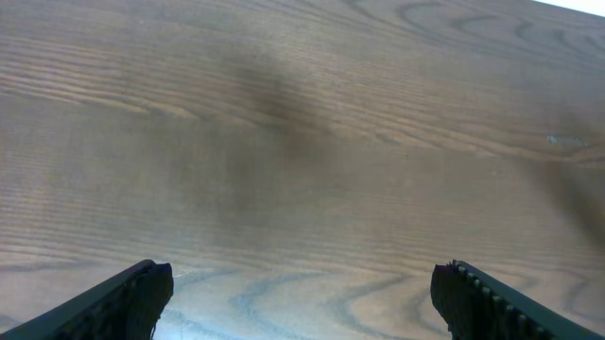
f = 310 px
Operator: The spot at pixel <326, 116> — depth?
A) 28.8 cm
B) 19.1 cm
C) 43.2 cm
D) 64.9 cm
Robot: C)
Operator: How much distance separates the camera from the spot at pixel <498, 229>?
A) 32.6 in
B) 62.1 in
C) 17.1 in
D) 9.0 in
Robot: C)
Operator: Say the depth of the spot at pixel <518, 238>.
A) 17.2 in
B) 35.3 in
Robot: A)
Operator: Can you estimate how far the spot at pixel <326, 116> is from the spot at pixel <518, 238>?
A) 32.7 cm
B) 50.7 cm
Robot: A)
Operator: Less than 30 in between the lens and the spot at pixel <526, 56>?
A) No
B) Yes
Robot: B)
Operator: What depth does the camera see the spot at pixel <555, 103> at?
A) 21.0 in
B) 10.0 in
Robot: A)
